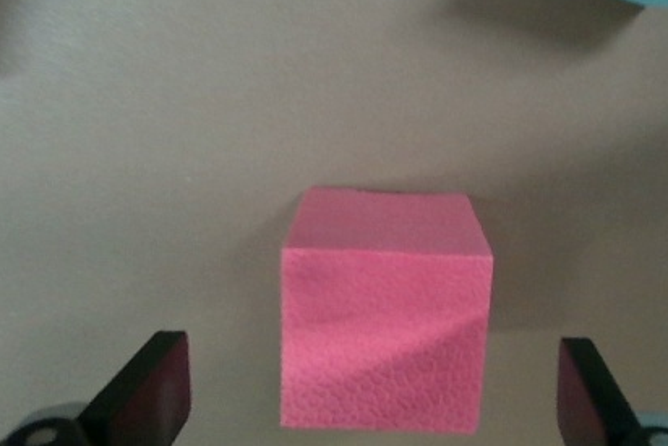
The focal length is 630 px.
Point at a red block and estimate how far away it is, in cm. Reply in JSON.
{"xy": [385, 308], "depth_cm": 18.2}
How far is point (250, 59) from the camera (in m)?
0.222
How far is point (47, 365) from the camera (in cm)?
24.5
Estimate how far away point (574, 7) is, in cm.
22.3
